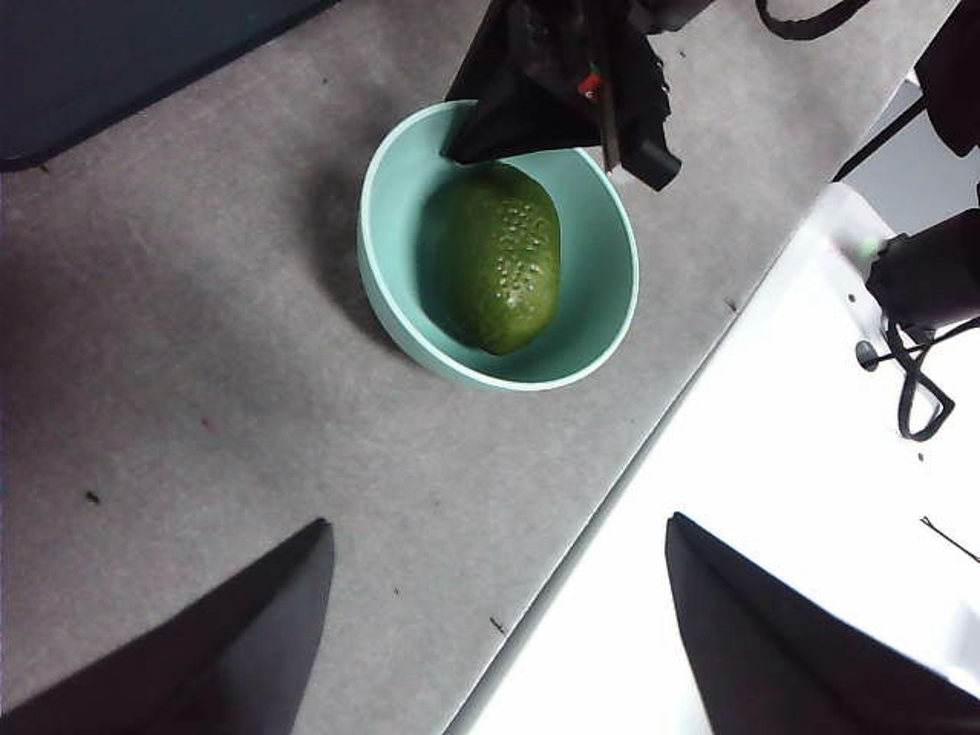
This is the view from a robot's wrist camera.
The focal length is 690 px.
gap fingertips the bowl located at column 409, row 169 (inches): 8
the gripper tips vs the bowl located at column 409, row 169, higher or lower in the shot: lower
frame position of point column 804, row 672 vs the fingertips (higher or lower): lower
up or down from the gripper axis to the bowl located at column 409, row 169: up
